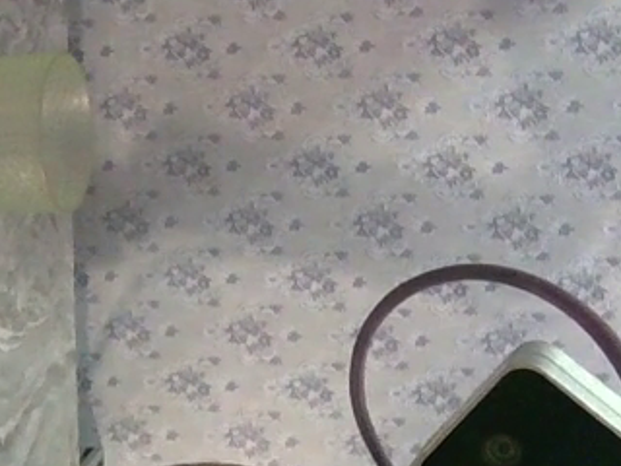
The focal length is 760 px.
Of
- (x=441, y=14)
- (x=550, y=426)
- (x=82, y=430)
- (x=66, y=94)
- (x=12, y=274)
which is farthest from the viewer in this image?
(x=82, y=430)

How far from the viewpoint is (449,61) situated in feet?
2.488

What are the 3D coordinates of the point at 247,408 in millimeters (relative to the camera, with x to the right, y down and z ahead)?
(-68, 187, 804)

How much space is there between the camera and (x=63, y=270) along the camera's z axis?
2.221ft

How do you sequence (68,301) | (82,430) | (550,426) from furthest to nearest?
(82,430)
(68,301)
(550,426)

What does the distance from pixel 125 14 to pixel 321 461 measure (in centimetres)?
50.6

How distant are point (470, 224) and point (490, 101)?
118mm

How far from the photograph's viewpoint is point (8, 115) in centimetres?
33.6

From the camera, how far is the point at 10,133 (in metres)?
0.336

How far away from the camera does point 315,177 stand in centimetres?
77.4

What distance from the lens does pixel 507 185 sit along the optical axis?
2.529 ft

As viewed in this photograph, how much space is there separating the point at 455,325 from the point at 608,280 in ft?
0.493

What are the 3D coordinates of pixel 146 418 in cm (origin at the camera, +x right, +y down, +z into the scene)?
(-17.9, 20.2, 80.7)

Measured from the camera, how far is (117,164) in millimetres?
777

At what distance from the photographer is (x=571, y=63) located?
2.479 ft

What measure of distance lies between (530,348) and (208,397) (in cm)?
66.3

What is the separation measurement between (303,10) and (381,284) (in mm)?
280

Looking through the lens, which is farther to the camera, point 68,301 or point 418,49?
point 418,49

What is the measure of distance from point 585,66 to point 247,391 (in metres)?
0.456

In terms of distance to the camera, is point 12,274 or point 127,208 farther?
point 127,208

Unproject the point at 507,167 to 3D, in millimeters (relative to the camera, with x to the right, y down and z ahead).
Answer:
(187, -62, 769)

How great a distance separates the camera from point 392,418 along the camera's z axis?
0.802 m

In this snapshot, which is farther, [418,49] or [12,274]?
[418,49]
